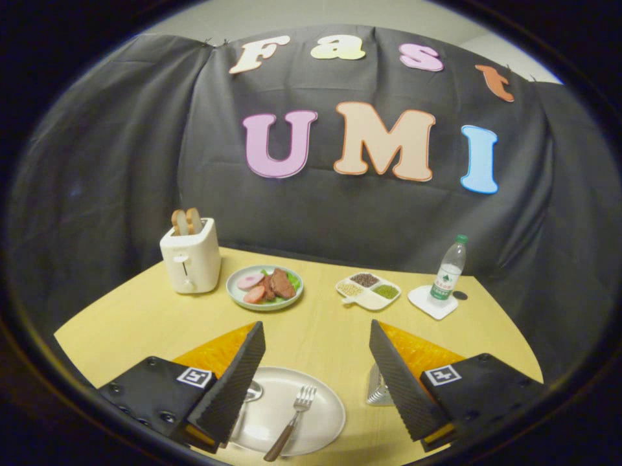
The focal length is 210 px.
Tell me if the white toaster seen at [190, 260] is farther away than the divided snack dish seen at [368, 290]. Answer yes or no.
No
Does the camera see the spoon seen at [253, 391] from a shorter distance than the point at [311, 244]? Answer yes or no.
Yes
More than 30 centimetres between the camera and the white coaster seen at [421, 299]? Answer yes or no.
Yes
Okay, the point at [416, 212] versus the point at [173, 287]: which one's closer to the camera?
The point at [173, 287]
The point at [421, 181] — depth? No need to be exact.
62 centimetres
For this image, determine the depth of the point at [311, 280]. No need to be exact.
61 centimetres
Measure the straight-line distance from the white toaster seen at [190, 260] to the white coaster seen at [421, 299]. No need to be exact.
61 centimetres
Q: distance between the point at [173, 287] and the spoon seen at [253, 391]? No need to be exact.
40 centimetres
